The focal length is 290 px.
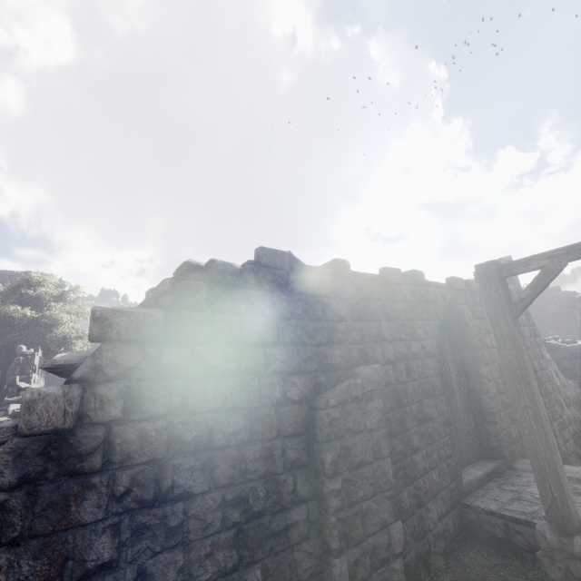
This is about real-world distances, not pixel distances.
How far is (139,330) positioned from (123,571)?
2.24m

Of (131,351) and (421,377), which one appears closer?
(131,351)

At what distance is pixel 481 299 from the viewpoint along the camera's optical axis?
8867mm

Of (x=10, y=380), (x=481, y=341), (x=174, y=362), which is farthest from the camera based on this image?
(x=10, y=380)

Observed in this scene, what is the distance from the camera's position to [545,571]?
11.8 ft

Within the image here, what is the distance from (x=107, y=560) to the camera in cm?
265

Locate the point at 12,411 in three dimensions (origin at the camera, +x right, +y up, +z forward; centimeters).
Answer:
(-909, -396, 949)

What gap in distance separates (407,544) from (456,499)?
193 centimetres

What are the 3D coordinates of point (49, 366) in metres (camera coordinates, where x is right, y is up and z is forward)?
(-2.47, -0.78, 2.97)

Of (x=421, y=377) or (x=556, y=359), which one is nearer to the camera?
(x=421, y=377)

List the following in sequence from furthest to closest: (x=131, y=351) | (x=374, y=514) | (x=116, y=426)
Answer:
(x=374, y=514)
(x=131, y=351)
(x=116, y=426)

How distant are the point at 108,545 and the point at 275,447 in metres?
1.91

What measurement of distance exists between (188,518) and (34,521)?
4.38 feet

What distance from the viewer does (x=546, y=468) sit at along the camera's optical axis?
3783mm

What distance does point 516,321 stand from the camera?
429 centimetres

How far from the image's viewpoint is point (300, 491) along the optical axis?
3891mm

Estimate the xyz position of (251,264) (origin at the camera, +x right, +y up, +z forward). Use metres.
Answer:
(-0.61, 0.40, 4.47)

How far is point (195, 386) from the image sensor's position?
3.50m

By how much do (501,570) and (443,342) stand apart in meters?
4.32

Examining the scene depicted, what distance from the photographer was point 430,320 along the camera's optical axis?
6.89m

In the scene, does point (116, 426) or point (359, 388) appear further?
point (359, 388)

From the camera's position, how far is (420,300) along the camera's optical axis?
6.82 metres

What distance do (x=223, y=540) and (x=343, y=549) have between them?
1630 millimetres
